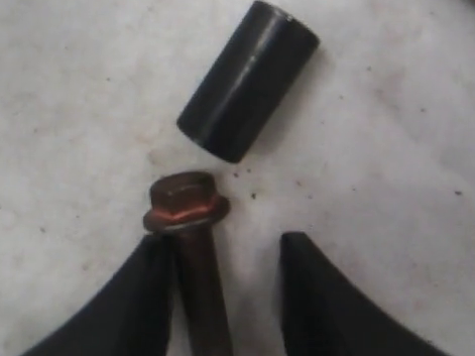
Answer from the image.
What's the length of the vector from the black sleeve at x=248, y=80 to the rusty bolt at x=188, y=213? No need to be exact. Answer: 3cm
